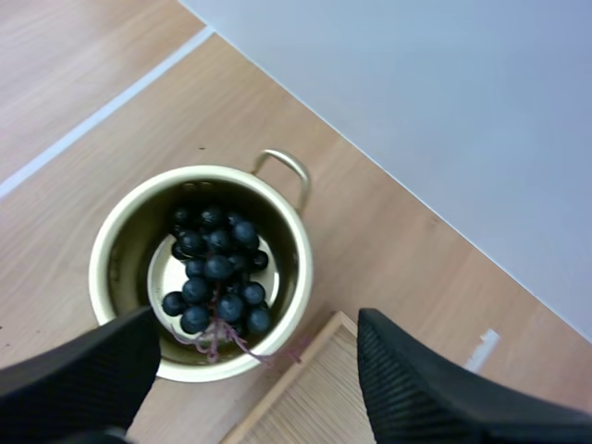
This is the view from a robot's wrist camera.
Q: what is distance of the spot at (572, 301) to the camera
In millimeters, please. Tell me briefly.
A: 326 millimeters or so.
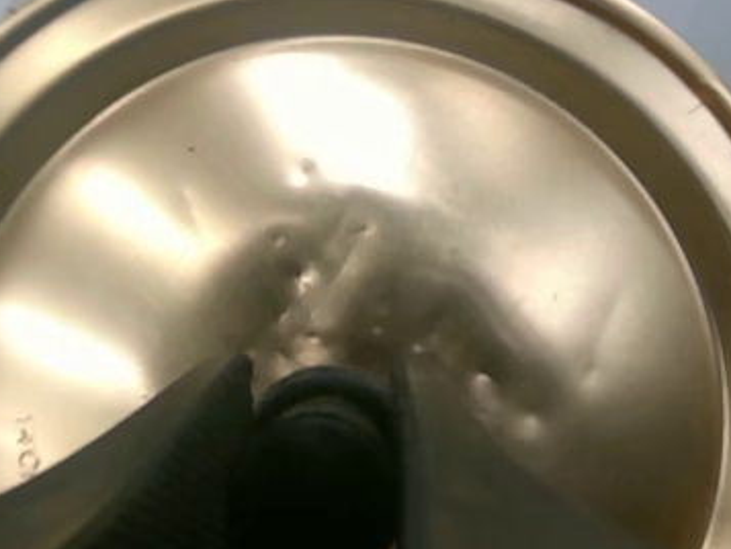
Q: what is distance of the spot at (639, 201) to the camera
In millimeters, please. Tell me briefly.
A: 142 millimeters or so.
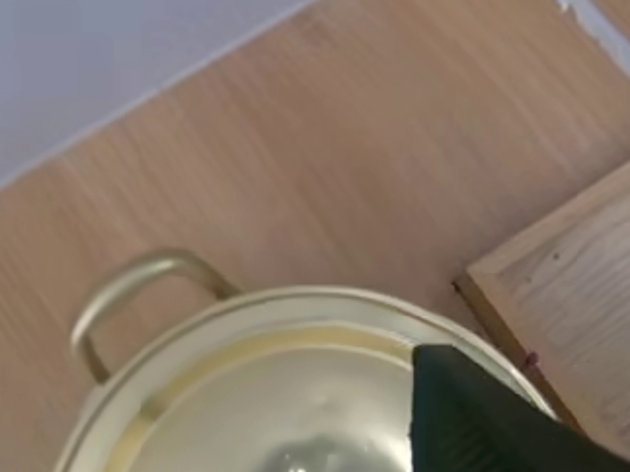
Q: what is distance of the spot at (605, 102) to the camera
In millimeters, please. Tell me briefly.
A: 348 millimeters or so.
